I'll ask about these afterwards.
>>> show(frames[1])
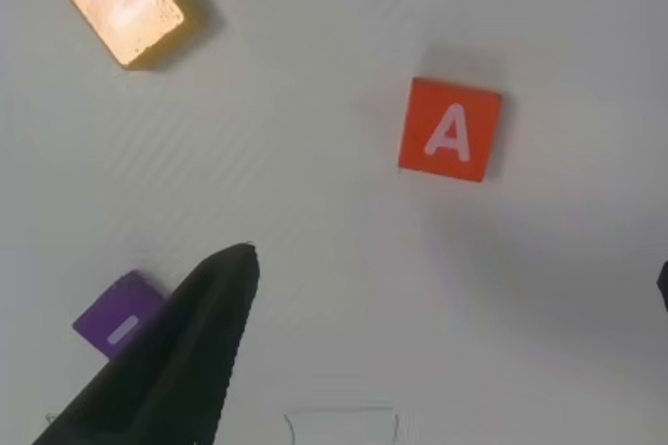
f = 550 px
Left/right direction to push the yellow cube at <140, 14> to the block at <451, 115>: right.
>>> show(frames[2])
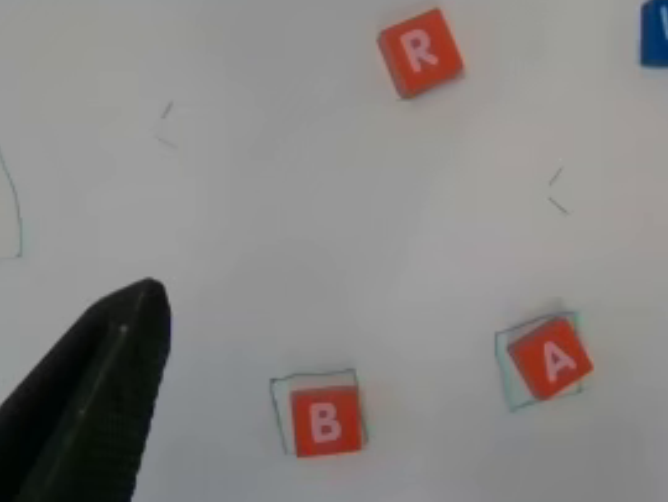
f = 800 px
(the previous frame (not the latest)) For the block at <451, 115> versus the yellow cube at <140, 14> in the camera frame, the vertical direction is down.
